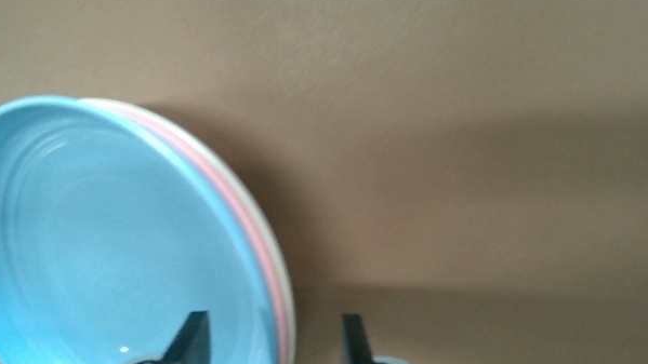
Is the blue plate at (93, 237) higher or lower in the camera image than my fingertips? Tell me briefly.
The blue plate at (93, 237) is higher in the camera image.

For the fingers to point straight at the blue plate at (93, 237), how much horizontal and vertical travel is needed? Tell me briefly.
Just 9.8 centimetres left and 2.6 centimetres up.

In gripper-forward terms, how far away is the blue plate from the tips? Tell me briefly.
5.7 centimetres forward.

